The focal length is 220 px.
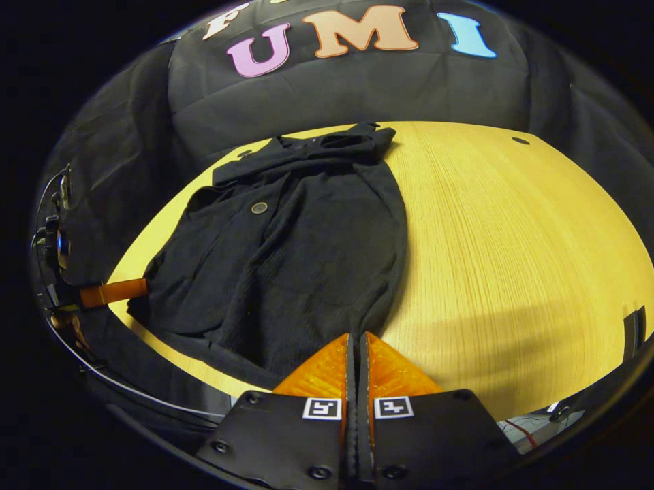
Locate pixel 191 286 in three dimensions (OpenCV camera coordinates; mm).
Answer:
(-146, 45, 203)

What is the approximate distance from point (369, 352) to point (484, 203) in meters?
0.234

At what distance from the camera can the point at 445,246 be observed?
0.182 meters

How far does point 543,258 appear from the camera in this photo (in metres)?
0.141

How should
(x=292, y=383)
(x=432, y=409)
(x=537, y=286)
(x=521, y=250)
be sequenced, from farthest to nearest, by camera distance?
(x=521, y=250), (x=537, y=286), (x=292, y=383), (x=432, y=409)

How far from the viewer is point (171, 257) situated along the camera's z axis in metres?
0.250

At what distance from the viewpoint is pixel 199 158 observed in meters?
0.935

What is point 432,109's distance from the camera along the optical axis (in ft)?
1.854

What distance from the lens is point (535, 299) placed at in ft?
0.382

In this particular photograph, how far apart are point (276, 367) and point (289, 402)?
74mm

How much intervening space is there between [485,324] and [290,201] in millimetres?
239

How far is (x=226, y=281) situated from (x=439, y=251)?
0.195 meters

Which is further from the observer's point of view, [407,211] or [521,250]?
[407,211]

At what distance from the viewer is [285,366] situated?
0.418 ft

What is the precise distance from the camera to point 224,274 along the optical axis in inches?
7.86

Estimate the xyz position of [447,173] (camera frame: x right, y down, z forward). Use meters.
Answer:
(0.172, -0.124, 0.282)

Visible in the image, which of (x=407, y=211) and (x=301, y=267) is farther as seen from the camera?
(x=407, y=211)

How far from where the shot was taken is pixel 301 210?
25.3 cm

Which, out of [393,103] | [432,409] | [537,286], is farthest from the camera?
[393,103]

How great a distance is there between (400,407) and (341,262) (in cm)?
14.1

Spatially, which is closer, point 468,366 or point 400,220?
point 468,366

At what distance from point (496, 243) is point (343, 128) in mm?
600

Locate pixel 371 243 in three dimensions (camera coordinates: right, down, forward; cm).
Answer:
(3.9, -0.2, 19.6)
